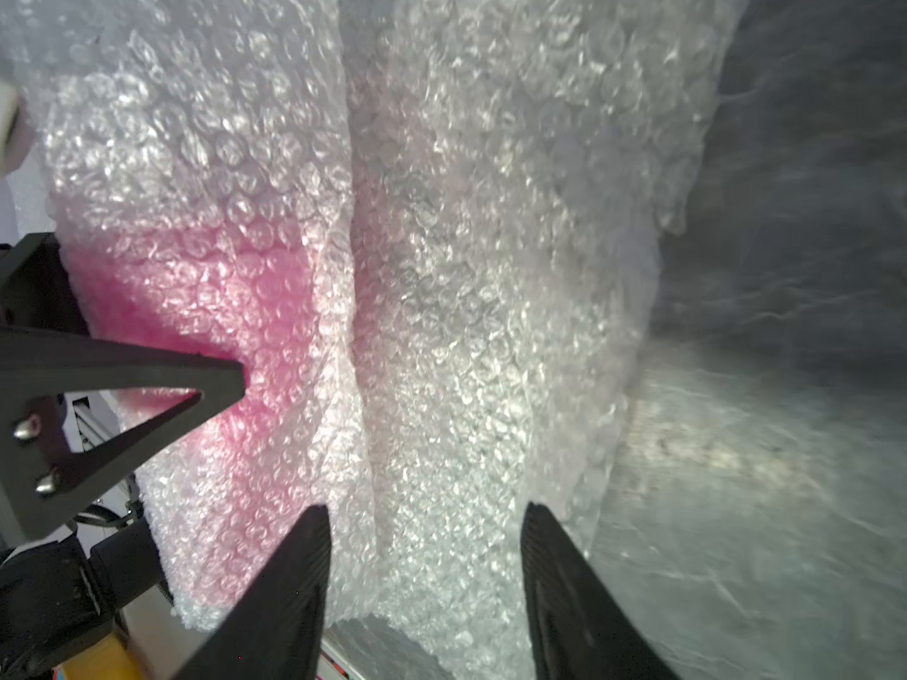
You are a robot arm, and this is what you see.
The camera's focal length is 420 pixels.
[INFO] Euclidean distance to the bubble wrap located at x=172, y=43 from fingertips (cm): 13.7
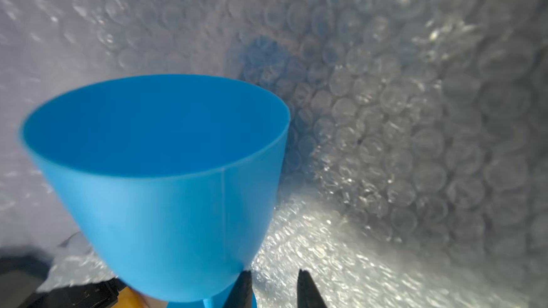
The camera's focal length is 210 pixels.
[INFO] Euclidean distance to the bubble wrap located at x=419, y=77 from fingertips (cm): 9.5
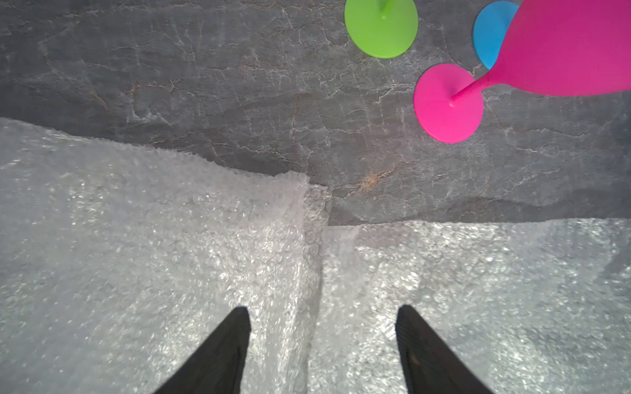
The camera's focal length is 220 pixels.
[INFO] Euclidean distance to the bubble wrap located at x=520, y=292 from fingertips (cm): 25.2
